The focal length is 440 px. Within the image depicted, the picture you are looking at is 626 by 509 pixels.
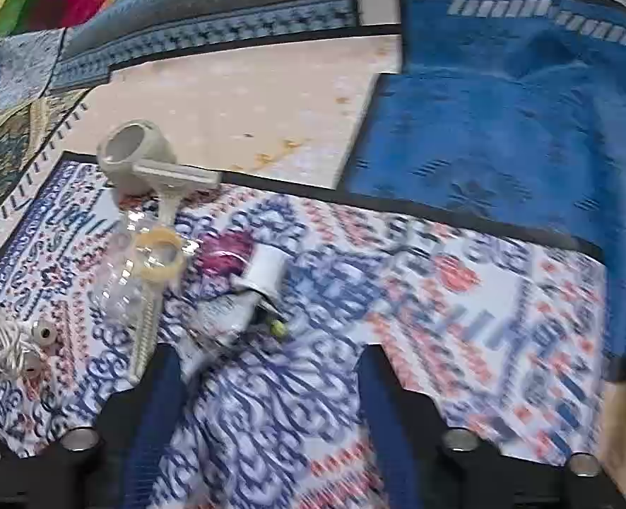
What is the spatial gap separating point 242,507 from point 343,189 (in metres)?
0.135

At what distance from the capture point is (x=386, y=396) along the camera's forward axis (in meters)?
0.099

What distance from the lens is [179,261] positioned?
0.586ft

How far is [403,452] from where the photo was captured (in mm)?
83

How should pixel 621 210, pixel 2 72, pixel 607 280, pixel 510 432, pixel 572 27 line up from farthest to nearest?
pixel 2 72
pixel 572 27
pixel 621 210
pixel 607 280
pixel 510 432

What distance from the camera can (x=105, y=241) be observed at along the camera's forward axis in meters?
0.205

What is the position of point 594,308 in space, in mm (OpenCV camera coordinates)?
(108, 20, 140)

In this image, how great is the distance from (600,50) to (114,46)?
42.7 cm

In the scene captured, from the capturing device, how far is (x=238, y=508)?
130mm

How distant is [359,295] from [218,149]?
11.2cm

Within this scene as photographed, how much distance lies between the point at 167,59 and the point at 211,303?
0.280 meters

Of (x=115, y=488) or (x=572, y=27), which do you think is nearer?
(x=115, y=488)

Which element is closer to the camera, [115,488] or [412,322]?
[115,488]

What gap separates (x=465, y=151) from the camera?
18.7cm

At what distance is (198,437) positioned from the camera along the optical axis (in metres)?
0.146

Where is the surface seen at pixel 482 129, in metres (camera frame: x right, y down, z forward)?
(0.082, -0.059, 0.192)

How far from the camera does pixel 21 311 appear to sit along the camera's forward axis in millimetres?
194

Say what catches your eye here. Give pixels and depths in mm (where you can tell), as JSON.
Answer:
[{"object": "white stick", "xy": [182, 177], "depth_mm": 195}, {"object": "yellowish tape ring", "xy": [159, 253]}, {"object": "patchwork bedspread", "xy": [525, 121], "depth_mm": 189}, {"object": "clear plastic bottle", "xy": [129, 276]}, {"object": "small white tube", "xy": [256, 283], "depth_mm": 161}, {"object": "grey tape roll", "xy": [133, 153], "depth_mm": 207}]
